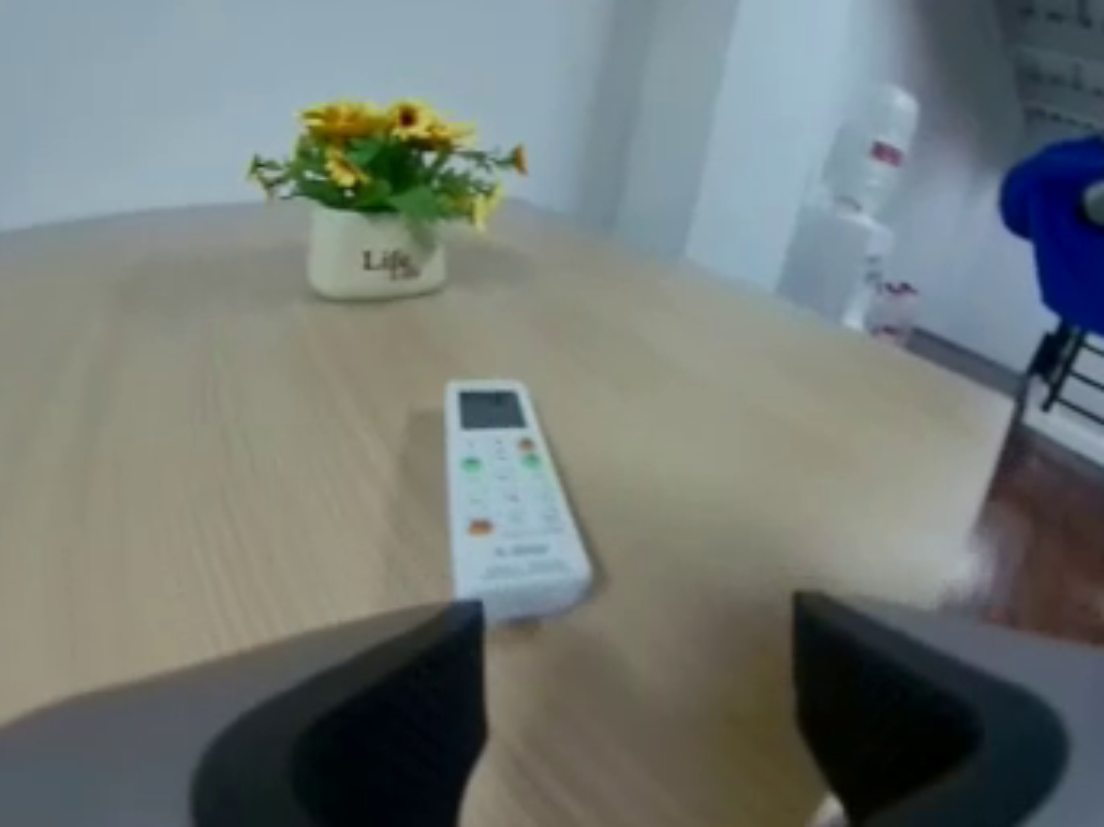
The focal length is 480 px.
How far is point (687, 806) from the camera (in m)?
0.100
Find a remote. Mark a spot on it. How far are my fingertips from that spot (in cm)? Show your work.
Where the fingertips would meet: pixel (636, 588), depth ~ 11.0 cm
Remote: pixel (513, 500), depth ~ 17.5 cm
Ahead = object depth - fingertip depth = 17.5 - 11.0 = 6.5 cm
Right of the fingertips ~ -4.1 cm
Down from the fingertips ~ -0.3 cm
Straight-line distance = sqrt(ahead**2 + right**2 + down**2) = sqrt(6.5**2 + (-4.1)**2 + (-0.3)**2) = 7.7 cm
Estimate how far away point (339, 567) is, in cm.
15.0
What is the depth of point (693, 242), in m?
1.078
